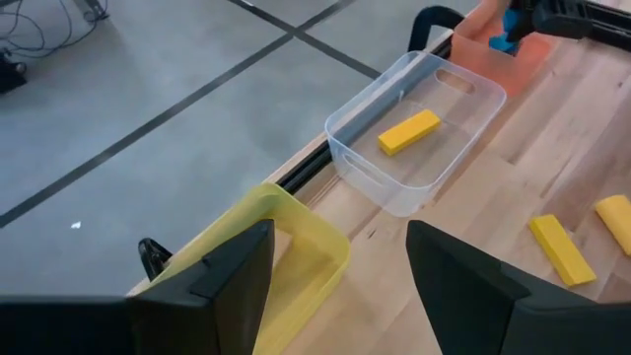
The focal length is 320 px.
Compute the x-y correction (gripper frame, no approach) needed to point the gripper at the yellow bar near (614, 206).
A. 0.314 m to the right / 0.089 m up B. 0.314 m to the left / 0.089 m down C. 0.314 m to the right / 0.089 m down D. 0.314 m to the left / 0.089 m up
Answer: C.
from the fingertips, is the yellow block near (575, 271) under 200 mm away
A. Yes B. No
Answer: B.
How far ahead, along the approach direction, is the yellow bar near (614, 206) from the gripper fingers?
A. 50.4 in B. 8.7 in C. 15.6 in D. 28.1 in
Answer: B.
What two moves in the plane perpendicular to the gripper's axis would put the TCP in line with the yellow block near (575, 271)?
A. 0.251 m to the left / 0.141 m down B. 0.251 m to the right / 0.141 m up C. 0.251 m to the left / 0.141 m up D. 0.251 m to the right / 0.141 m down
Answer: D.
